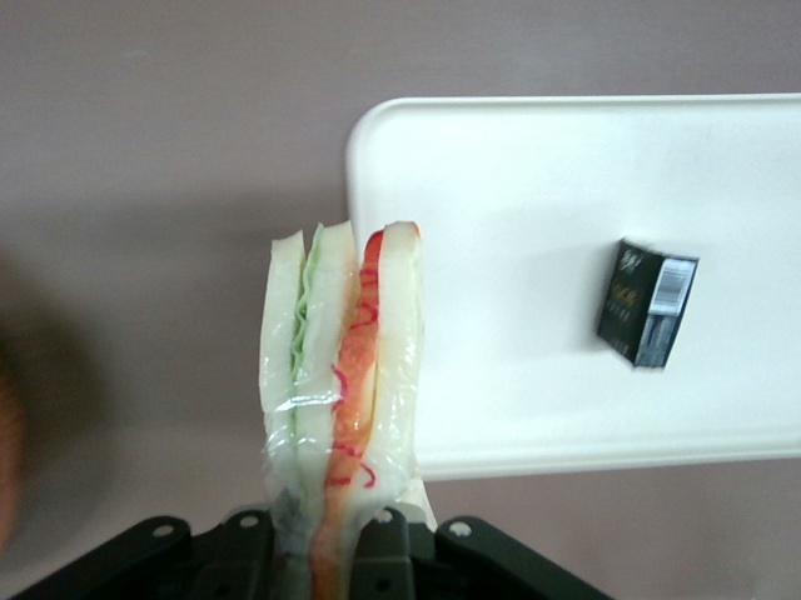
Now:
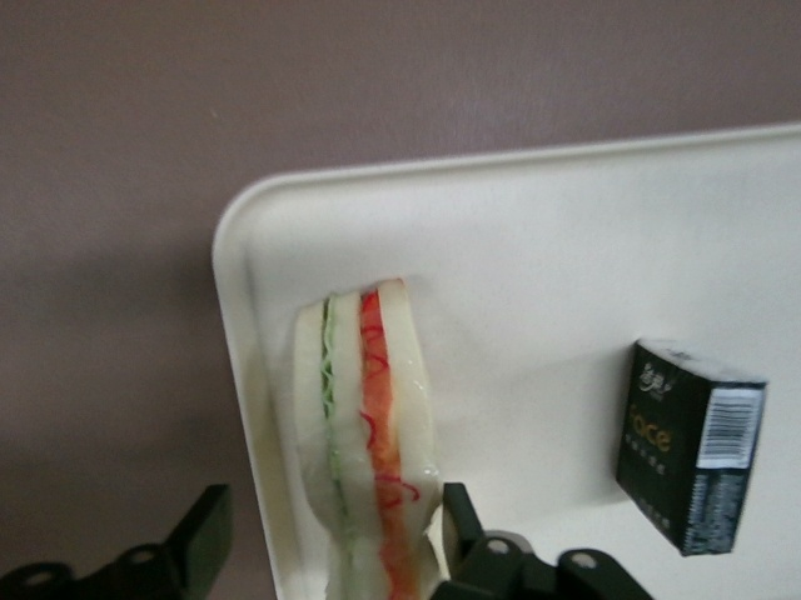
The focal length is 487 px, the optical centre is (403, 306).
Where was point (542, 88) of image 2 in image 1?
[579, 53]
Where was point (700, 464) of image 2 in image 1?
[651, 308]
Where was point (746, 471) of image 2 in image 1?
[679, 314]
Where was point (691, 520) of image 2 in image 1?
[641, 343]
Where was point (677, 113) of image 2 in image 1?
[670, 78]
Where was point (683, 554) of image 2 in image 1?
[634, 366]
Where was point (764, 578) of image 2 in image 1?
[686, 413]
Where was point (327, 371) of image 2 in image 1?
moved
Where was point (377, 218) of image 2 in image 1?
[457, 136]
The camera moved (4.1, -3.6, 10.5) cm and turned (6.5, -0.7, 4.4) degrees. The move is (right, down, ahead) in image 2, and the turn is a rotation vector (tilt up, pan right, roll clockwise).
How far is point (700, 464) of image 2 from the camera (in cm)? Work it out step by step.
Match in image 1: (651, 308)
Lens distortion: small
Without the rotation = (651, 308) rotated by (-6.5, 0.7, -4.4) degrees = (661, 344)
Shift in y = 344 - 464 = -120 px
Pixels from centre = 344 - 306 = 38 px
Depth = (focal length · move down - pixels from centre · move ahead) / shift = (487 · (-3.6) - 38 · 10.5) / (-120) = (-1753.2 - 399) / (-120) = -2152.2 / (-120) = 17.9 cm
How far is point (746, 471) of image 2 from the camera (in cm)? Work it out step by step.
Match in image 1: (679, 314)
Lens distortion: small
Without the rotation = (679, 314) rotated by (-6.5, 0.7, -4.4) degrees = (691, 348)
Shift in y = 348 - 471 = -123 px
Pixels from centre = 348 - 306 = 42 px
Depth = (focal length · move down - pixels from centre · move ahead) / shift = (487 · (-3.6) - 42 · 10.5) / (-123) = (-1753.2 - 441) / (-123) = -2194.2 / (-123) = 17.8 cm
